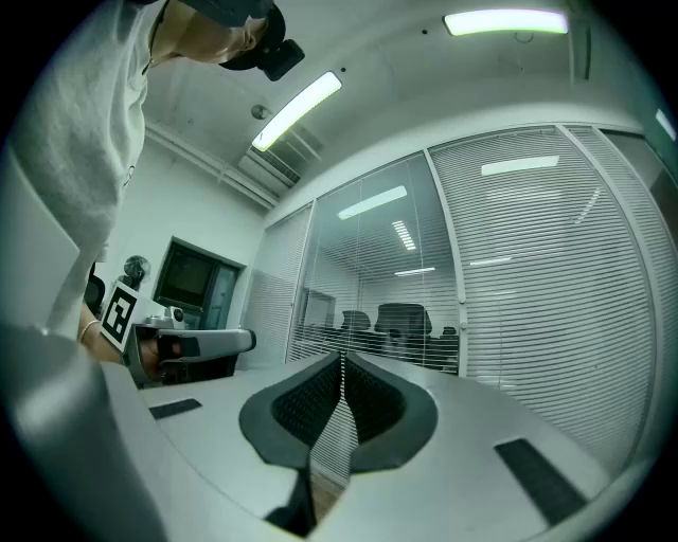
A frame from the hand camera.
* **distance from the dark wall screen @ (x=196, y=281) to the point at (x=416, y=282):** 105.4 inches
* **farthest of the dark wall screen @ (x=196, y=281) and the point at (x=447, y=328):** The dark wall screen @ (x=196, y=281)
* **the point at (x=334, y=248) distance from viewpoint:** 45.1 inches
* **the point at (x=475, y=360) z-depth:** 17.8 inches
* **depth at the point at (x=442, y=244):** 27.2 inches
